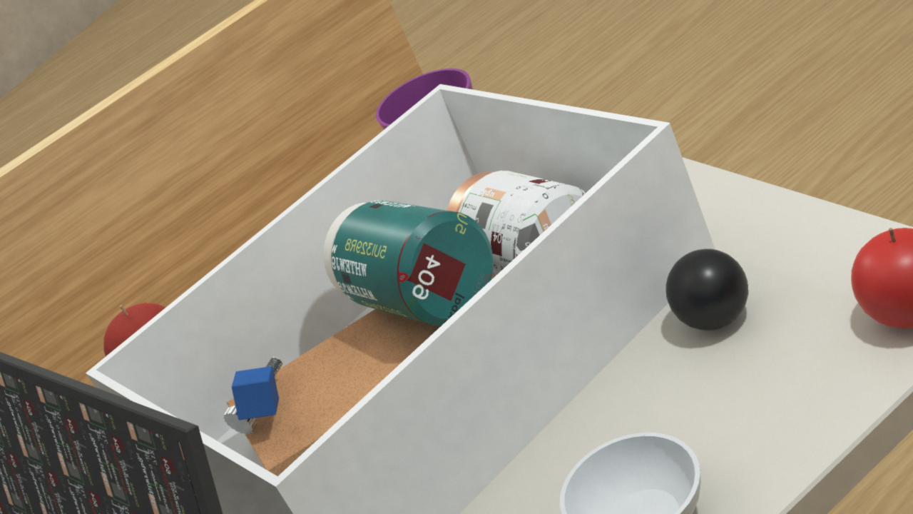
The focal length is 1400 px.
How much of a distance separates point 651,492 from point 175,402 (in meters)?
0.393

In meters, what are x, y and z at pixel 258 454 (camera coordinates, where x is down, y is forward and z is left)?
(0.139, 0.992, 0.140)

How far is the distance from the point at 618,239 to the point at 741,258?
0.113m

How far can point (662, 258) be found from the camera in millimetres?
1014

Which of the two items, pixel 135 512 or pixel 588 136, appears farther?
pixel 588 136

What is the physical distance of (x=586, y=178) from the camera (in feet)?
3.621

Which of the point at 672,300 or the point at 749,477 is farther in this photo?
the point at 672,300

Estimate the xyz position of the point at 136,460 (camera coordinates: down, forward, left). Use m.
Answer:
(0.115, 0.795, 0.181)

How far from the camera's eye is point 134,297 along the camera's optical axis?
1401 mm

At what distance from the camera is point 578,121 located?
1.060 m

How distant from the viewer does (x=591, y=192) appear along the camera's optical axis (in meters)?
0.957

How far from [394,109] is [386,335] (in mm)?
305

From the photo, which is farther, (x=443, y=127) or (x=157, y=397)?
(x=443, y=127)

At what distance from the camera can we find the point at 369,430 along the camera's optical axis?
0.871 m

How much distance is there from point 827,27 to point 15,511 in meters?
2.083

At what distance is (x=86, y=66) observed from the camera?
4177 millimetres

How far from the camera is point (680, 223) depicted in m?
1.019

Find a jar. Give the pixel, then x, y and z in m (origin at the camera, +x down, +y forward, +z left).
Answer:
(408, 259), at (0.002, 0.968, 0.033)
